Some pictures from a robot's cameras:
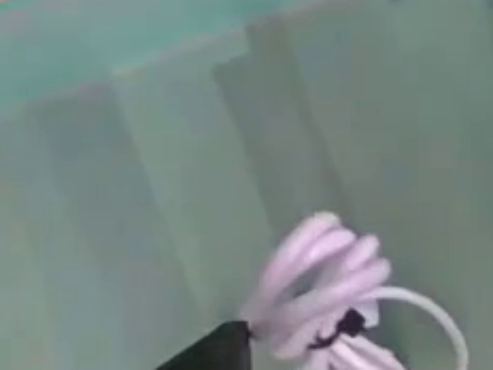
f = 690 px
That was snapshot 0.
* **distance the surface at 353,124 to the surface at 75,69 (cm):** 8.7
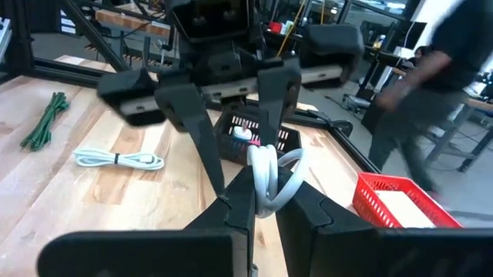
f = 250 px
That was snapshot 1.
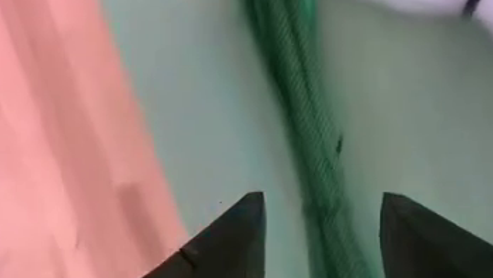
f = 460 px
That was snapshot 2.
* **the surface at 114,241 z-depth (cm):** 23.0
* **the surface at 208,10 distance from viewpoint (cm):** 19.3
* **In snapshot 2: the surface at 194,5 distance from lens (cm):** 19.5
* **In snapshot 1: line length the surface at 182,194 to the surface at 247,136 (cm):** 16.4
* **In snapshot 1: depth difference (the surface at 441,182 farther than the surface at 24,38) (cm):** 215.3
